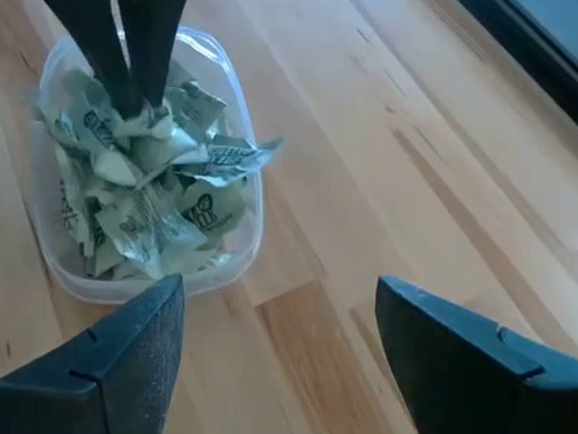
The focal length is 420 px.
Question: Camera-wise, the spot at pixel 417,92 or the spot at pixel 294,287, which is closer?
Answer: The spot at pixel 294,287.

Question: Find the depth of the spot at pixel 257,156.
Answer: 0.175 meters.

Question: For this image, determine the depth of the spot at pixel 474,365.
Answer: 0.071 meters.

Question: what depth is the spot at pixel 329,222 at
Answer: 0.242 meters.

Question: Say how far the spot at pixel 474,365 is from the spot at pixel 294,287.
Answer: 0.151 meters.

Question: The spot at pixel 420,270 is less than 0.6 meters from camera, true? (Y/N)
Answer: Y.

Question: I'd like the distance from the camera to the spot at pixel 308,319.
Answer: 0.213 meters.

Question: How far off is the spot at pixel 308,319 from the spot at pixel 329,222?
Answer: 0.057 meters.

